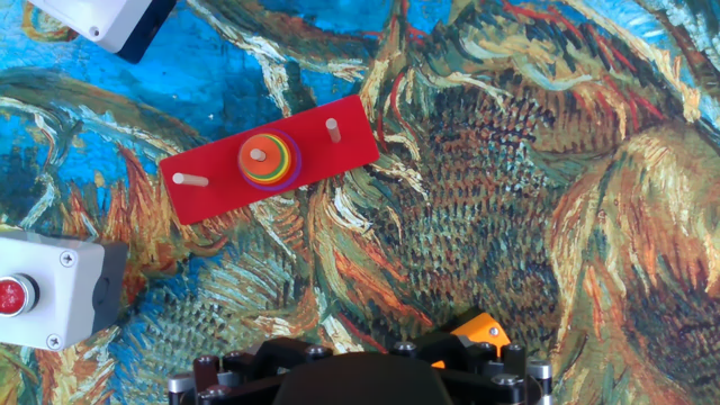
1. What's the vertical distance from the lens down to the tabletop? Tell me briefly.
It's 435 mm up.
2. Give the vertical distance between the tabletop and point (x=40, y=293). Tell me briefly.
It's 81 mm up.
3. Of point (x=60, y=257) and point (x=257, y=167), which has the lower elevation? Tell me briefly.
It's point (x=257, y=167).
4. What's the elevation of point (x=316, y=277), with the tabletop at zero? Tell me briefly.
It's 0 mm up.
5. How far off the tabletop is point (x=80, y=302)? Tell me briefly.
Its height is 66 mm.
